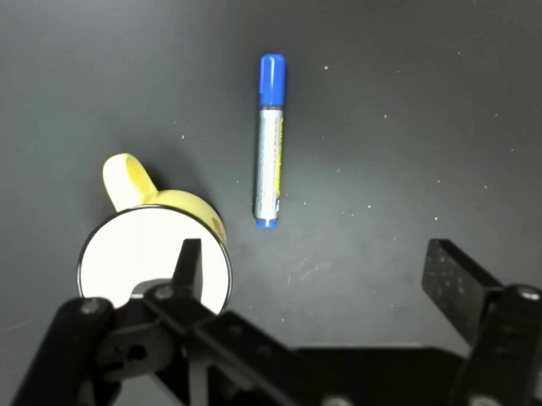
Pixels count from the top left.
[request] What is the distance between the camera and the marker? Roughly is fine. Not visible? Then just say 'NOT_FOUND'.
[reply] roughly 311 mm
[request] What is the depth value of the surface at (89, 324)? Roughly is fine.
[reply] roughly 97 mm
